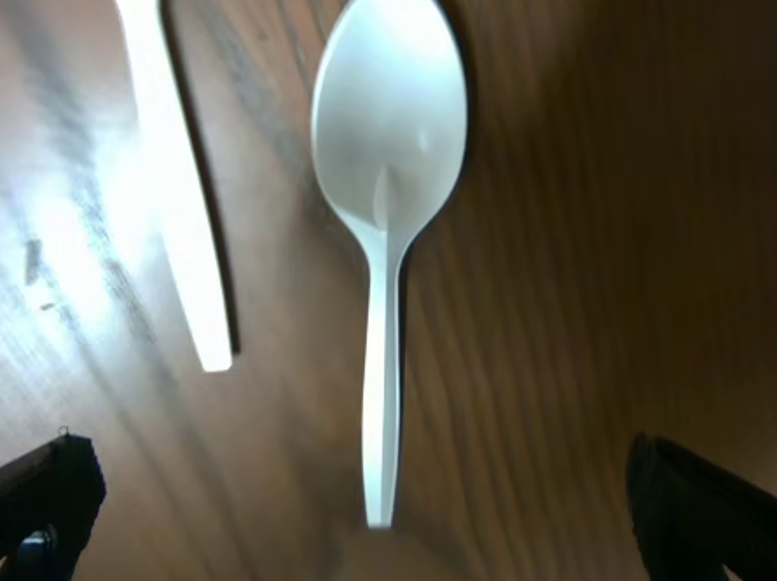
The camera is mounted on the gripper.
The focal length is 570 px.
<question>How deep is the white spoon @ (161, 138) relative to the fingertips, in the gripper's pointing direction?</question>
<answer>7.4 cm</answer>
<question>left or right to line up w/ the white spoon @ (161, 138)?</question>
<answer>Left</answer>
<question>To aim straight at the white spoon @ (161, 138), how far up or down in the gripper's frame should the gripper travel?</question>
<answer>Up by 3.8 cm</answer>
